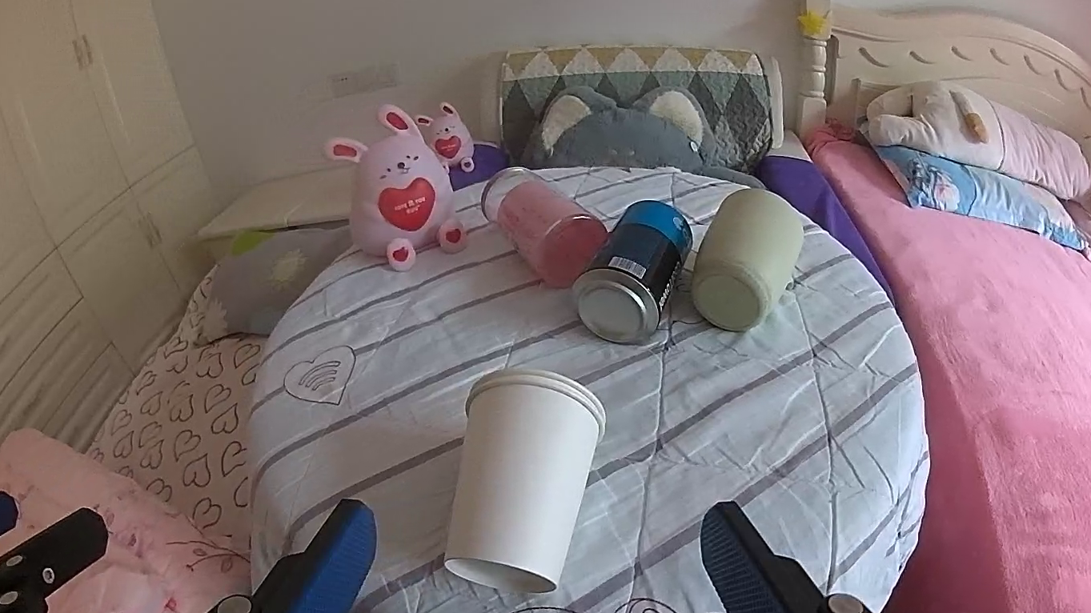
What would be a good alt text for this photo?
Cups, a can and pink rabbit figures sit on a round, striped cloth-covered surface in a bedroom, with gripper fingers in the foreground.

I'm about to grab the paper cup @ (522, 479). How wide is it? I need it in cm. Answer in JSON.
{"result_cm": 6.0}

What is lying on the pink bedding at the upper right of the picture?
Pillows are lying there, one of them with a blue pattern.

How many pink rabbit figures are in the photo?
Two

